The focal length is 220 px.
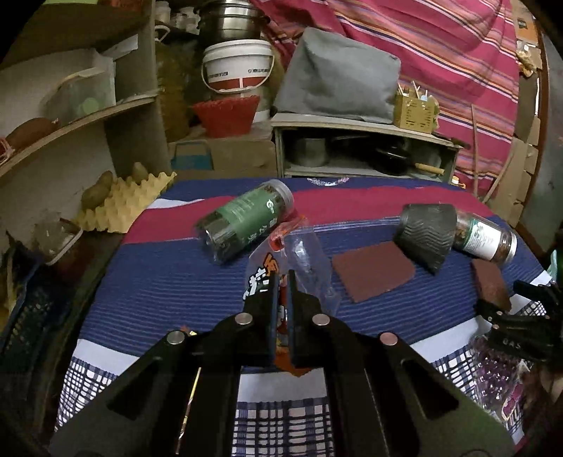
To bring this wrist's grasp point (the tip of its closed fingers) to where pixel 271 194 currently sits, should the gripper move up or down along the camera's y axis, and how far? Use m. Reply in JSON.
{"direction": "up", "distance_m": 0.072}

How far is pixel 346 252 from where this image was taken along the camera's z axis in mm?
244

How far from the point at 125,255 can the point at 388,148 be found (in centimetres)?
89.0

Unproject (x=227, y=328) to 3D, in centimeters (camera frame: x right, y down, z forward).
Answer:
(-2.0, 3.9, 7.3)

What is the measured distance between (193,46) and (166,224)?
881 mm

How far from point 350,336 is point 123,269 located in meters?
0.29

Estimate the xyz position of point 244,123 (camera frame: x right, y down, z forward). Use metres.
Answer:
(-0.124, -0.334, 0.664)

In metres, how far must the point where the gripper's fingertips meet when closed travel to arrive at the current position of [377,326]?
0.12

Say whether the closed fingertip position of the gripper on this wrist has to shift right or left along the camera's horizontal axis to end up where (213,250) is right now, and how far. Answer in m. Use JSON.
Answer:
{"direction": "left", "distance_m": 0.074}

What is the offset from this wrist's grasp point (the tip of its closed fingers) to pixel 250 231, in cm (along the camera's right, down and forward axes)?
(-3.6, -2.6, 11.7)

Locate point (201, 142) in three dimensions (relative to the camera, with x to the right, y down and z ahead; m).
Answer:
(-0.250, -0.253, 0.608)

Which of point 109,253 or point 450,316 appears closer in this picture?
point 450,316

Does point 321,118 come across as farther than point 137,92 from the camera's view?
Yes

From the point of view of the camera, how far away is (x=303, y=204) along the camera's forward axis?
1.100 feet

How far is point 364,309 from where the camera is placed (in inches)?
7.43

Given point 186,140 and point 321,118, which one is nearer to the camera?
point 186,140

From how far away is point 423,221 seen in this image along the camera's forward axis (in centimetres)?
21.2

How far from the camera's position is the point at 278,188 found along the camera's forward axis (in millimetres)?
286

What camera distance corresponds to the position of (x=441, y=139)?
61.7 cm

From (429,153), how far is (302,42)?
2.245 ft

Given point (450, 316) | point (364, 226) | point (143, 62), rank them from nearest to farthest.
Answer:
point (450, 316)
point (364, 226)
point (143, 62)

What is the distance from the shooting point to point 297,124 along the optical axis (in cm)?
66.1

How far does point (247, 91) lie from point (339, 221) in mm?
712

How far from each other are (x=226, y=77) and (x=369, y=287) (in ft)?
2.82

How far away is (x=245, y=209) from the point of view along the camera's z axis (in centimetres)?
24.9

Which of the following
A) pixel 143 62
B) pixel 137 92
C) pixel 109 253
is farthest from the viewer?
pixel 137 92

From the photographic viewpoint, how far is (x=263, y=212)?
0.26 meters
